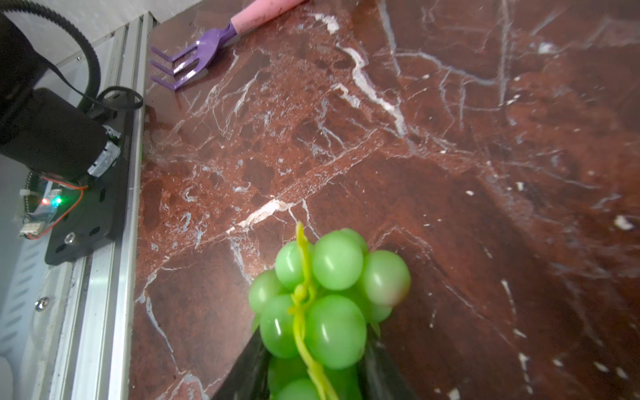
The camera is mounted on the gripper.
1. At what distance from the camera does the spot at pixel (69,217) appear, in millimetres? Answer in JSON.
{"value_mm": 209}
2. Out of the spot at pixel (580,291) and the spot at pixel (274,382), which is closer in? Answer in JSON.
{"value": "spot at pixel (274,382)"}
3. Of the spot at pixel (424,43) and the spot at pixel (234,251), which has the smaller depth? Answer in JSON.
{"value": "spot at pixel (234,251)"}
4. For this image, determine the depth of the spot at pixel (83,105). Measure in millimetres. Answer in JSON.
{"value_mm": 264}
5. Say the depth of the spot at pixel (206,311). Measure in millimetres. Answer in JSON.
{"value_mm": 149}
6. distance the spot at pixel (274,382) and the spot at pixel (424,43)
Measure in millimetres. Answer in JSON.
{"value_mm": 244}
